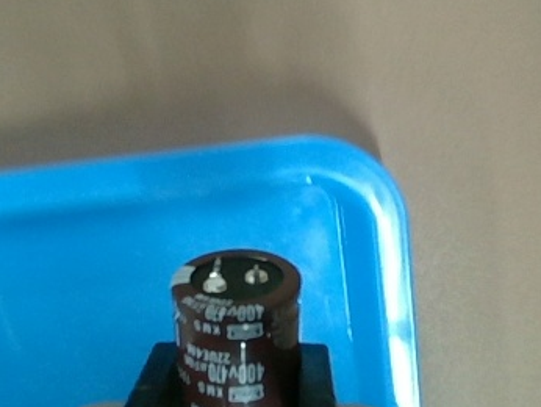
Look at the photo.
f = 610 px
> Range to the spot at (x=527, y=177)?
248 mm
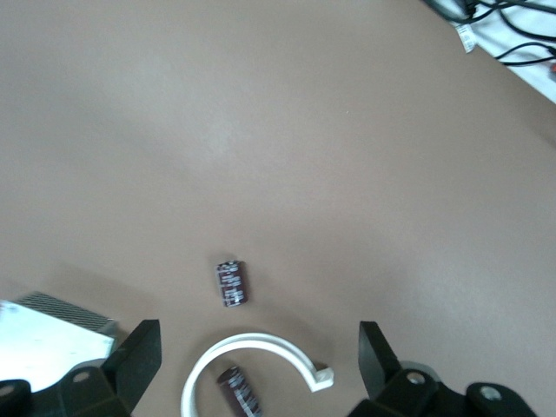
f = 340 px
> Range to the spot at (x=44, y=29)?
384 mm
